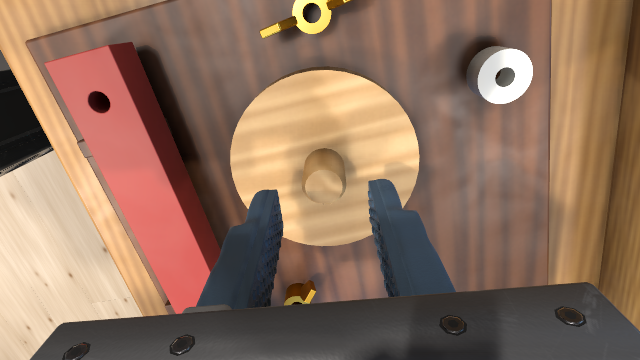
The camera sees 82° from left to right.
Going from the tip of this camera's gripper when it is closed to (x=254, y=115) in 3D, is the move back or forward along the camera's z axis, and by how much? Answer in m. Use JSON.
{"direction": "forward", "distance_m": 0.024}

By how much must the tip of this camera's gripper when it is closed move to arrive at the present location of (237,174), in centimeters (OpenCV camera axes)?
(-4.7, -1.4, 3.8)

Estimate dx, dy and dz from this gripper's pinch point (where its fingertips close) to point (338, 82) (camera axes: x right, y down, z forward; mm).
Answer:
(7, -59, 17)

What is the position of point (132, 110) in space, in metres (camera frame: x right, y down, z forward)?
(-0.088, -0.033, 0.172)

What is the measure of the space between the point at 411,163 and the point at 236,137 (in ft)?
0.309

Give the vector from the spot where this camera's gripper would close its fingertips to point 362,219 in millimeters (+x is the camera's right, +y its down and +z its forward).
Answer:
(22, 12, 48)

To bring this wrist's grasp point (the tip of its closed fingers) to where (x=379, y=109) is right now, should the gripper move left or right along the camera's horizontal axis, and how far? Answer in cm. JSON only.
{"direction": "right", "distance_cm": 2.8}

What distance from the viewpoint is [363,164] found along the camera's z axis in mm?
198

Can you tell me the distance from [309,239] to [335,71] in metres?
0.098

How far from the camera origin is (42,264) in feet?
4.459

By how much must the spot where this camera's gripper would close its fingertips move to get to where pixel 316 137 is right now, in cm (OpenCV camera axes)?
(-0.4, -3.3, 2.8)

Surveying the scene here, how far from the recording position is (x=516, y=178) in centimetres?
21.7

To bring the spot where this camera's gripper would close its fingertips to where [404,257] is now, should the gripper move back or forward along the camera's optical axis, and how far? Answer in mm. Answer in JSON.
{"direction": "back", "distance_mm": 58}

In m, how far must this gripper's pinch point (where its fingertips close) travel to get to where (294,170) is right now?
0.043

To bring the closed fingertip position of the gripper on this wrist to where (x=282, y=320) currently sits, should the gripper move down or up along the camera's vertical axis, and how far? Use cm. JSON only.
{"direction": "down", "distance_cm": 1.7}

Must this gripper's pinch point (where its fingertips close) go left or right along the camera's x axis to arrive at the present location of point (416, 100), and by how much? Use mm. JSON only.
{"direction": "right", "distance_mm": 50}

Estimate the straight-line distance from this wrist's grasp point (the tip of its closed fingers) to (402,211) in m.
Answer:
0.043

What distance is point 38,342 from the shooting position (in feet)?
5.004

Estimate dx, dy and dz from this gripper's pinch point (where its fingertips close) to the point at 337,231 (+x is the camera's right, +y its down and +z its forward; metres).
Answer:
(0.008, 0.019, 0.052)

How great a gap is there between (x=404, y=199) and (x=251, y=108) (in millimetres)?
97
